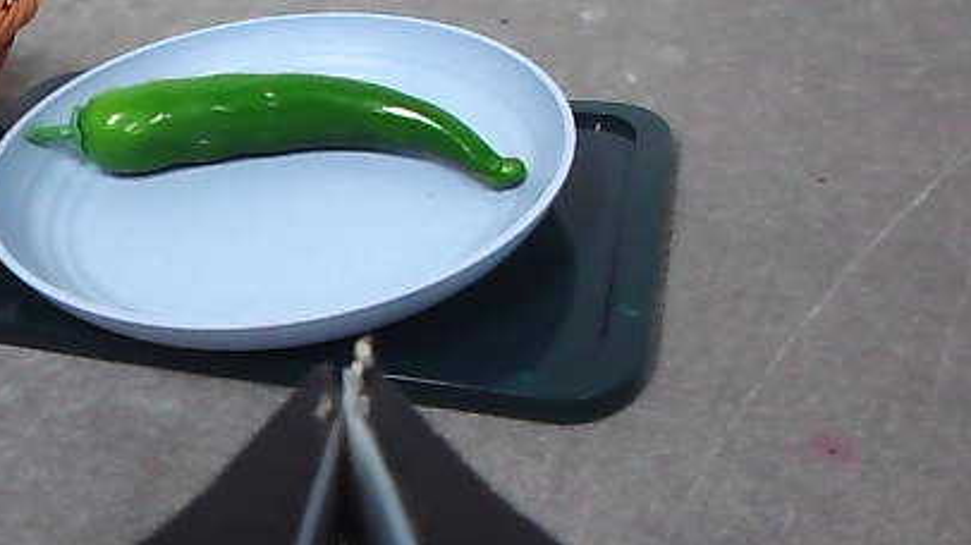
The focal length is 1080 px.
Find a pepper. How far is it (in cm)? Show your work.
Location: (281, 118)
Opposite edges: (68, 120), (475, 133)
Apparent size = sqrt((475 - 68)**2 + (133 - 120)**2) = 407 px
True size ~ 14.5 cm
Distance = focal length * true size / apparent size = 1080 * 14.5 / 407 = 38.5 cm
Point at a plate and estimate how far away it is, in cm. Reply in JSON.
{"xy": [281, 247], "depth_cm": 35.5}
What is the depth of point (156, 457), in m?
0.29
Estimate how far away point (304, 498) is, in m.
0.10
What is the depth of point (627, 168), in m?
0.38
